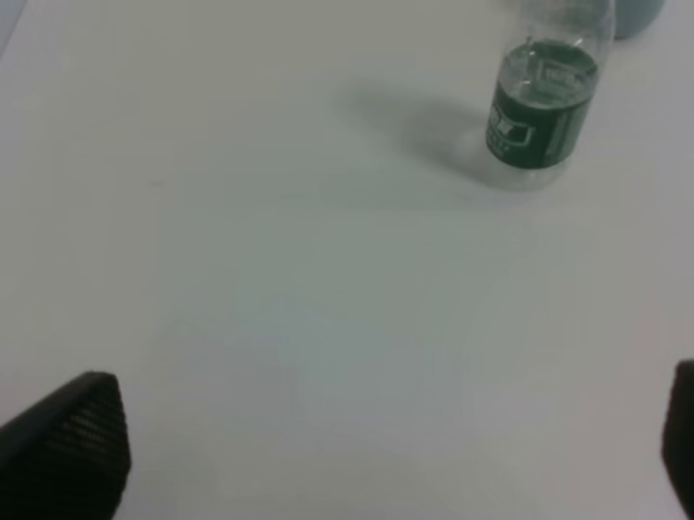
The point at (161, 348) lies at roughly 342 mm from the camera.
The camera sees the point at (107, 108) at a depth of 465 mm.
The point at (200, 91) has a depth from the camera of 476 mm.
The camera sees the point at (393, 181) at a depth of 413 mm.
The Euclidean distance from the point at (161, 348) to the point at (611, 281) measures 243 mm.
